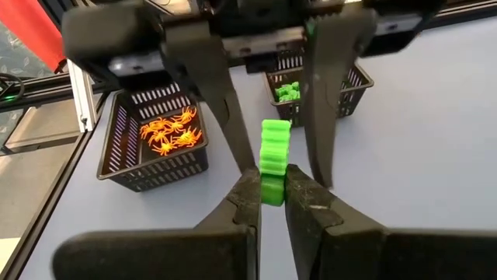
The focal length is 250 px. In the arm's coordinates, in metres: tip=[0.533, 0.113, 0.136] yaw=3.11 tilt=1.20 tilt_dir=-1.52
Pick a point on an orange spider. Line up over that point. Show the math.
Orange spider: at (187, 140)
Spot straight below the gripper: (271, 181)
Error right in the picture ≈ -0.111 m
Error up in the picture ≈ 0.166 m
Picture right, in the arm's axes = (cos(yaw), sin(yaw)) = (cos(3.11), sin(3.11)) = (-1.000, 0.032)
Picture up, in the arm's axes = (-sin(yaw), cos(yaw)) = (-0.032, -1.000)
Move = error right × picture right + error up × picture up = -0.111 × (-1.000, 0.032) + 0.166 × (-0.032, -1.000) = (0.106, -0.170) m
New position = tip + move = (0.533, 0.113) + (0.106, -0.170) = (0.639, -0.057) m
Length of the move = √(0.106² + (-0.170)²) = 0.200 m
Lined up before moving (within 0.02 m)? 0.200 ≥ 0.02, so no
